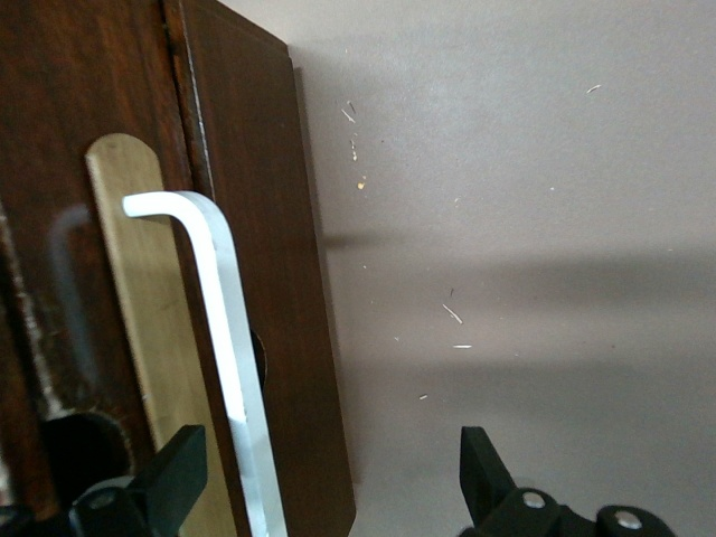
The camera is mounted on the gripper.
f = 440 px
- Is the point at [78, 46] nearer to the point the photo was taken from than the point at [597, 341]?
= yes
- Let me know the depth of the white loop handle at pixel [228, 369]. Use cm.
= 14.6
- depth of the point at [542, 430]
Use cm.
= 27.8
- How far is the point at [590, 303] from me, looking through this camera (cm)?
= 25.4
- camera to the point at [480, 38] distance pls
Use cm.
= 24.1
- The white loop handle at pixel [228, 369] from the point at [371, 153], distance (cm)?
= 17.4
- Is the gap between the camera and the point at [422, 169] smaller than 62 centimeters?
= yes
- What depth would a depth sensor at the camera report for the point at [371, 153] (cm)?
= 27.3
